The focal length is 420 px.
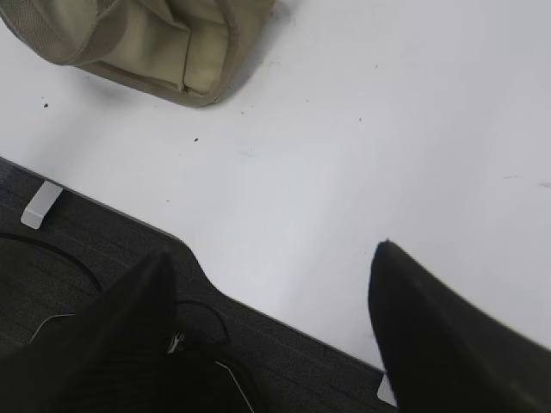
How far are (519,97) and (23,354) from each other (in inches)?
15.20

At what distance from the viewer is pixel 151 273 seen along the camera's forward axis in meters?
0.100

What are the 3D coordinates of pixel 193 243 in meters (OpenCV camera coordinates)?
(-0.064, 0.041, 0.323)

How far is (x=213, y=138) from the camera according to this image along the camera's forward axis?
0.353 meters

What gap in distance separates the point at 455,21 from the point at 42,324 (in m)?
1.138

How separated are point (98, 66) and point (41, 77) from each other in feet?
0.205

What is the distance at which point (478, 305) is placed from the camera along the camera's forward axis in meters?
0.297

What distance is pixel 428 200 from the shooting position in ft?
1.065

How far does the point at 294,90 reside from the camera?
366mm

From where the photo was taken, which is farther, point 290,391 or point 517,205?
point 290,391

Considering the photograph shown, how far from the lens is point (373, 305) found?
4.59 inches

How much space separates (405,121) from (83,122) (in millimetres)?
272

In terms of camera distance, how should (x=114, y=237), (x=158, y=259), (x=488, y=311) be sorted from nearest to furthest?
(x=158, y=259)
(x=488, y=311)
(x=114, y=237)

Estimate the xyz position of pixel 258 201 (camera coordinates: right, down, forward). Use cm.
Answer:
(-1.5, 0.9, 33.2)

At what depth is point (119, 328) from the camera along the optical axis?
0.268 feet

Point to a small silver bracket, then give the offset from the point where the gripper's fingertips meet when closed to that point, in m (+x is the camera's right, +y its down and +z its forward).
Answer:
(42, 206), offset (-0.626, 0.015, 1.017)

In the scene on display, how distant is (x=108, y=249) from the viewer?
1.127 meters

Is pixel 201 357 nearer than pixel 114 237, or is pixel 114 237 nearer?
pixel 201 357
